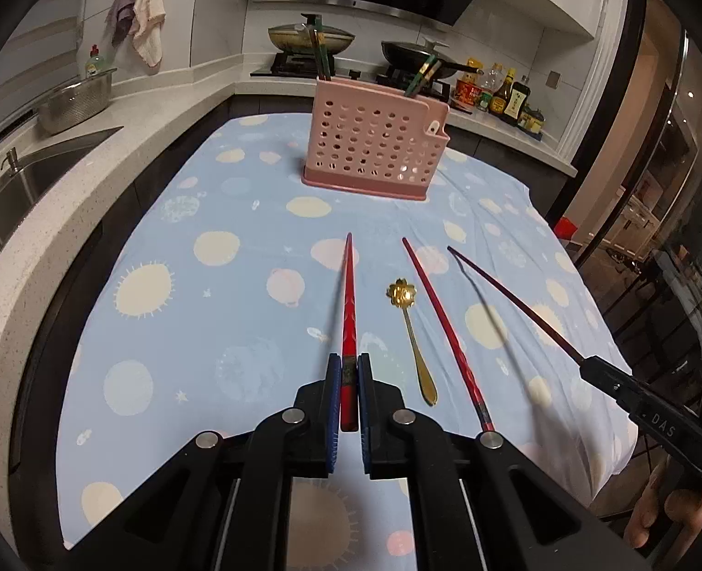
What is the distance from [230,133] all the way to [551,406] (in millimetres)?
643

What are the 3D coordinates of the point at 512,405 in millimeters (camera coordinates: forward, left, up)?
(209, -147, -108)

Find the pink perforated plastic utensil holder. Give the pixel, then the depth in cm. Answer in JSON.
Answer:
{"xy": [376, 145], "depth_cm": 32.6}

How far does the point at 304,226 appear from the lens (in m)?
0.304

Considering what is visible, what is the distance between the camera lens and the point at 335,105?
11.15 inches

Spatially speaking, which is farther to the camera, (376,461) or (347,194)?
(347,194)

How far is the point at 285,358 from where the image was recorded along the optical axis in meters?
0.204

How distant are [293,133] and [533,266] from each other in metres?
0.475

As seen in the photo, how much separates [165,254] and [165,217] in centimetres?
6.2

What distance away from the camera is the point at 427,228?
35.2cm

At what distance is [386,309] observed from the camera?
25.3 centimetres

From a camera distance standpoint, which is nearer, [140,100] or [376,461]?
[376,461]

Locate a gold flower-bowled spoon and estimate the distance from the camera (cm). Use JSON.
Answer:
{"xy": [410, 334], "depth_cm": 24.0}

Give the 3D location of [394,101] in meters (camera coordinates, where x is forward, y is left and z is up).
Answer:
(0.278, -0.052, 0.216)

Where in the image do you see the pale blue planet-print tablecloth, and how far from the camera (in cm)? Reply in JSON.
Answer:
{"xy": [188, 320], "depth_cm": 20.4}

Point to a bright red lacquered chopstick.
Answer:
[348,306]

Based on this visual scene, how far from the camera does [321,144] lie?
32.7cm

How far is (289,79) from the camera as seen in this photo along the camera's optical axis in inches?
25.88

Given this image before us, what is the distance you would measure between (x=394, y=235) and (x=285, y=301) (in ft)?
0.514

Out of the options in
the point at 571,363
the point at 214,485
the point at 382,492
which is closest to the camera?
the point at 214,485

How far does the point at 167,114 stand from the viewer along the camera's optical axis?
36.4cm
